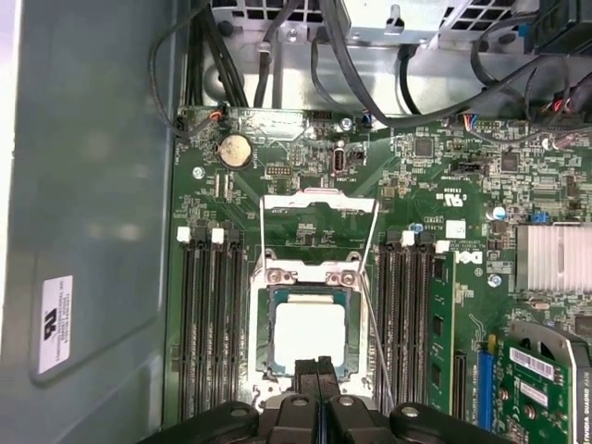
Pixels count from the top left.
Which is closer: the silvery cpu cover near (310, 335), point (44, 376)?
point (44, 376)
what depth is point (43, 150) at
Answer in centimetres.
roughly 10.2 cm
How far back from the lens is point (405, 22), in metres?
roughly 0.160 m
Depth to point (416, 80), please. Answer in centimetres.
roughly 25.6 cm
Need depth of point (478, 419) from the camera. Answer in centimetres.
roughly 23.3 cm
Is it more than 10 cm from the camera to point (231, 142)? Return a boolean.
true
